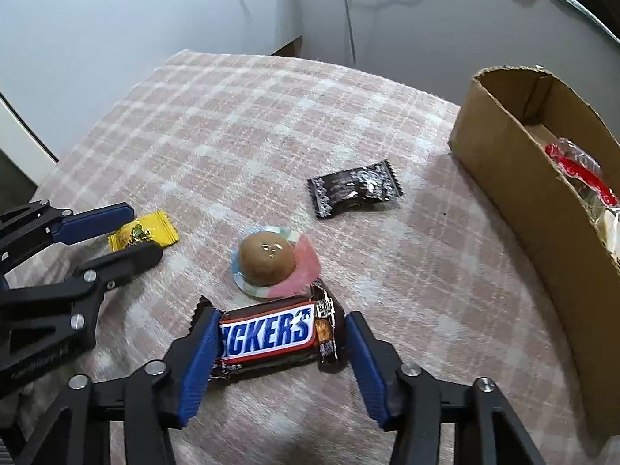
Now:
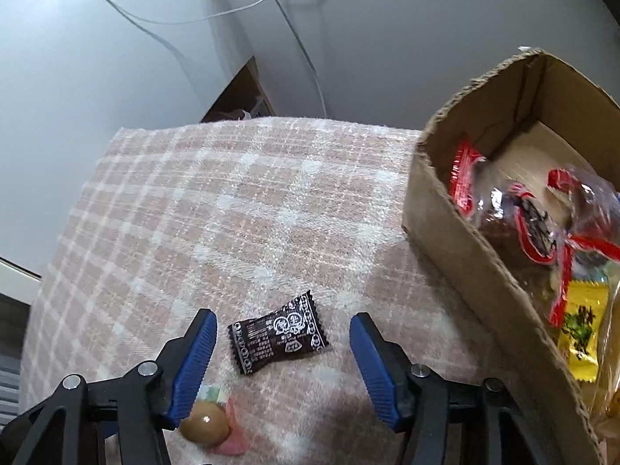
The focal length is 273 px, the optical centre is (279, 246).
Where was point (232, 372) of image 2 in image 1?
[306, 218]
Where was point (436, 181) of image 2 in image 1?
[486, 91]
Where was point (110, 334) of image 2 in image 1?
[156, 191]
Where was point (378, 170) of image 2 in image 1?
[428, 113]
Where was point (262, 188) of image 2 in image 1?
[340, 101]
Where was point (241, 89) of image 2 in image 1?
hidden
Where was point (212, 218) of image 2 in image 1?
[293, 110]
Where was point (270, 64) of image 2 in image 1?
[315, 47]
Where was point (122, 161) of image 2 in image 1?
[187, 69]
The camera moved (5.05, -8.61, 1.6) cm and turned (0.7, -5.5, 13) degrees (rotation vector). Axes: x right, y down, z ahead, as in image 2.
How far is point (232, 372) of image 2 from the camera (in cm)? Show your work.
Same point in image 1: (306, 218)
Lens distortion: too large to triangulate
Estimated depth ≈ 13.3 cm
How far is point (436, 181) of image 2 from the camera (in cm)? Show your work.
Same point in image 1: (486, 91)
Lens distortion: too large to triangulate
Estimated depth ≈ 7.1 cm
